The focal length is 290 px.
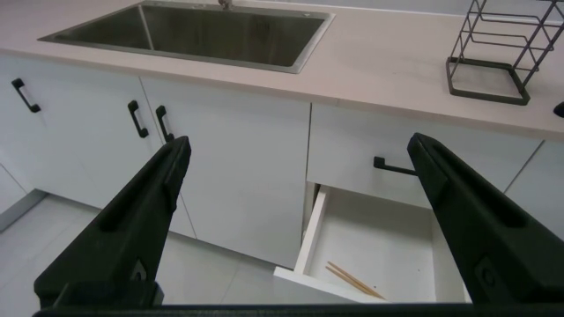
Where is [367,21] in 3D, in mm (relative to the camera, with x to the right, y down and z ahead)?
(250, -406, 826)

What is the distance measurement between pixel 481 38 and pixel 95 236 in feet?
3.059

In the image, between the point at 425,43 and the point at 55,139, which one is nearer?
the point at 425,43

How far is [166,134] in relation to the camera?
664mm

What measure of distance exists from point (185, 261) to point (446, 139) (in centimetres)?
89.4

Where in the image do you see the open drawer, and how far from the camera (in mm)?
(370,238), 739 mm

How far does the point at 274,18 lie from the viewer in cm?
84.5

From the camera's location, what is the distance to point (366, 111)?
0.481 metres

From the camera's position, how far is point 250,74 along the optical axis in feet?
1.799

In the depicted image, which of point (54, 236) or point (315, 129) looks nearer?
point (315, 129)

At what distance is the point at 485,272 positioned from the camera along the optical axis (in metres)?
0.084

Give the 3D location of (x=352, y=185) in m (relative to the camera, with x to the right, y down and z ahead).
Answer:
(0.154, 0.049, 0.619)

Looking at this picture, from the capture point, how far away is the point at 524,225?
3.15 inches

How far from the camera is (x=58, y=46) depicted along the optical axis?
66.8cm

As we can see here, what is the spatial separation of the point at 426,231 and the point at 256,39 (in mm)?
739

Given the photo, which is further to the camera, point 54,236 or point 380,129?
point 54,236

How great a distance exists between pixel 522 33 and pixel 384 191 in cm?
61.7

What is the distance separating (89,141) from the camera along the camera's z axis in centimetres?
80.7
